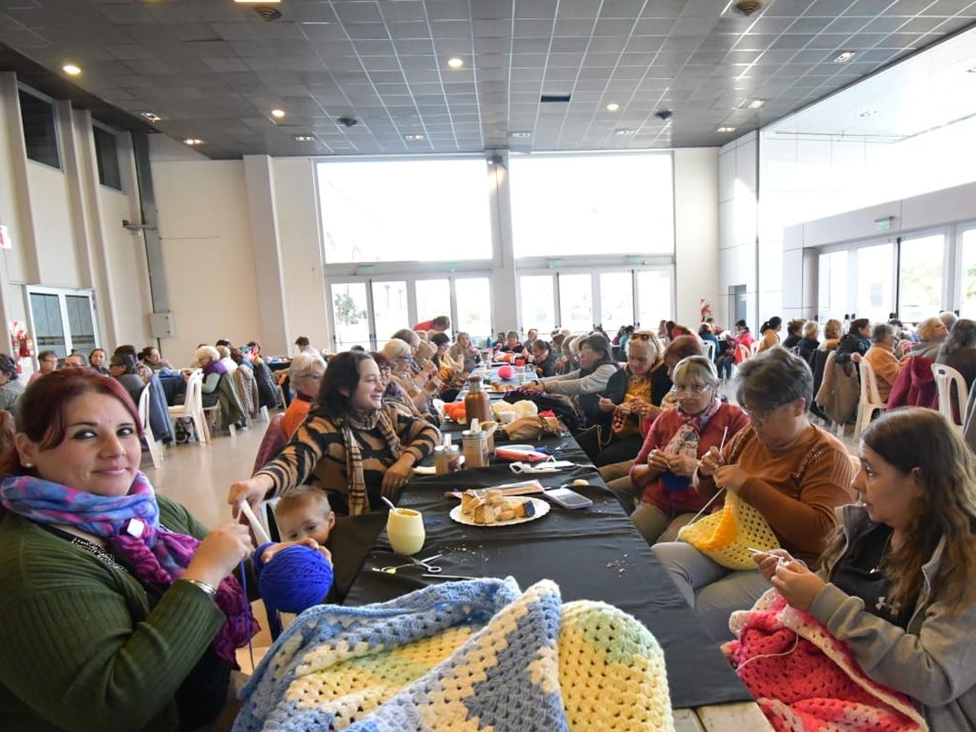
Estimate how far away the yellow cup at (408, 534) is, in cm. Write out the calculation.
Opposite edges: (405, 507), (405, 555)
Real size ≈ 12.1 cm
Size in the image = 555 - 507 = 48 px
Focal length ≈ 700 px
Distance = focal length * real size / size in the image = 700 * 12.1 / 48 = 176.5 cm
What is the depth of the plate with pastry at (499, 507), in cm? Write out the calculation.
Opposite edges: (453, 507), (548, 512)
Real size ≈ 27.3 cm
Size in the image = sqrt((548 - 453)^2 + (512 - 507)^2) = 95 px
Distance = focal length * real size / size in the image = 700 * 27.3 / 95 = 201.2 cm
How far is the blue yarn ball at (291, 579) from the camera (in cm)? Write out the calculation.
Opposite edges: (257, 578), (333, 578)
Real size ≈ 15.5 cm
Size in the image = 333 - 257 = 76 px
Distance = focal length * real size / size in the image = 700 * 15.5 / 76 = 142.8 cm
